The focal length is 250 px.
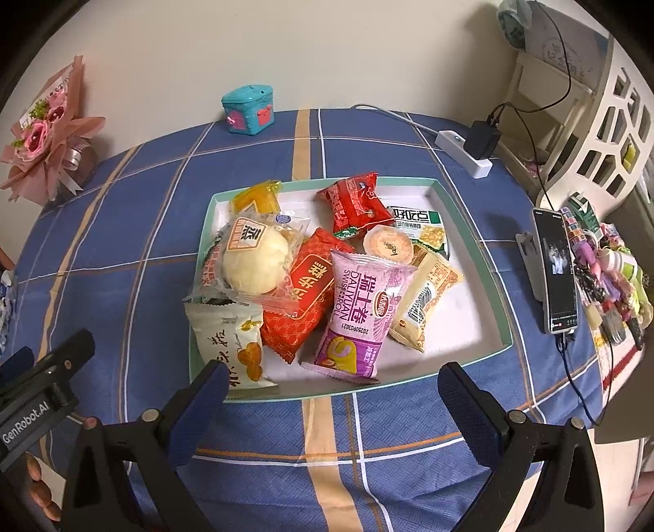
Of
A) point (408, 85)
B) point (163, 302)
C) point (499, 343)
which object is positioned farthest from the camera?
point (408, 85)

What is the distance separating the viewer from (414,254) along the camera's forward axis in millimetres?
224

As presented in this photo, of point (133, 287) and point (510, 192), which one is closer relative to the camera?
point (133, 287)

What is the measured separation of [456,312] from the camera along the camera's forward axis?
0.762 ft

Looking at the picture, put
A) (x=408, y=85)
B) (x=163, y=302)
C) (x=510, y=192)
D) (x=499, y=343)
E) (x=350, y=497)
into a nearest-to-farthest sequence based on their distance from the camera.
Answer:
(x=350, y=497) < (x=499, y=343) < (x=163, y=302) < (x=510, y=192) < (x=408, y=85)

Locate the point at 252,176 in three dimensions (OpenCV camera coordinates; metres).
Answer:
(-0.111, -0.157, 0.318)

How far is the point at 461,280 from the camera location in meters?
0.228

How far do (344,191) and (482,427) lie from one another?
23.5 centimetres

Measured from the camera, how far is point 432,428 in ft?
0.591

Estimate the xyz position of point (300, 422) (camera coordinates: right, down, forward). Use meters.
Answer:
(-0.025, 0.110, 0.183)

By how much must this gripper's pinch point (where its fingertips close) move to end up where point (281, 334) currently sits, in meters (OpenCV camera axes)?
(-0.038, -0.003, 0.051)

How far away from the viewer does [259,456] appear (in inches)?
6.45

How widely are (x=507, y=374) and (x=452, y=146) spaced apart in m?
0.380

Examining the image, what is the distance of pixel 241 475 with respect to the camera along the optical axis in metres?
0.152

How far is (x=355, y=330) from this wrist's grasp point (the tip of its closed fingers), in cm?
4.7

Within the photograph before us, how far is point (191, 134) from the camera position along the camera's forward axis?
39.9 cm

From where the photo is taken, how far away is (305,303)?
0.631 feet

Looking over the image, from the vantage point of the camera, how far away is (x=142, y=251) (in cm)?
25.8

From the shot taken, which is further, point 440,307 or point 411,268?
point 440,307

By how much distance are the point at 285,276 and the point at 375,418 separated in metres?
0.136

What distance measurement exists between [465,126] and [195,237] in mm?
642

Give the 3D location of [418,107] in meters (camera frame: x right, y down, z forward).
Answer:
(0.203, -0.420, 0.446)

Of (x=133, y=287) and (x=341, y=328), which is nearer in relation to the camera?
(x=341, y=328)

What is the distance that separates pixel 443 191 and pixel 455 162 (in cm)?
15.3

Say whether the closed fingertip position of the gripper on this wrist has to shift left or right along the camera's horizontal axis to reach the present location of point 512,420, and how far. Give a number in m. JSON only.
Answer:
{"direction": "right", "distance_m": 0.057}

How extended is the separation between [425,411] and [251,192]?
0.268 m

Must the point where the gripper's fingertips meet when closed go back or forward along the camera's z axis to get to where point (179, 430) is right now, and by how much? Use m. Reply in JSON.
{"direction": "back", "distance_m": 0.071}
